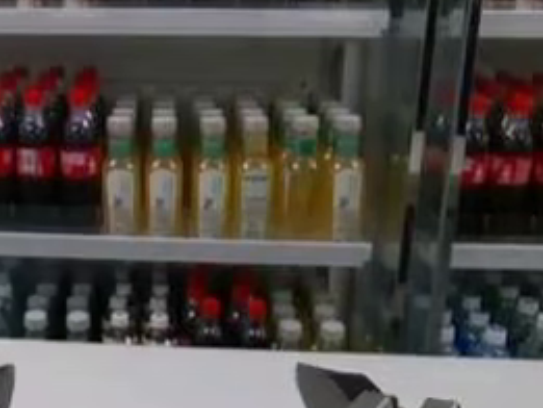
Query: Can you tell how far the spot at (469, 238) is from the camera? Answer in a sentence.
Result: It's about 1188 mm away.
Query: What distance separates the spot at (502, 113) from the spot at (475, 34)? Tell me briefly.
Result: About 219 mm apart.
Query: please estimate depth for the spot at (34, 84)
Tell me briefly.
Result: Looks like 1157 mm.
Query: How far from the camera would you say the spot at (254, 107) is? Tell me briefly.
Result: About 1185 mm from the camera.
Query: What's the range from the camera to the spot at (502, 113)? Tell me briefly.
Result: 1181 mm from the camera.
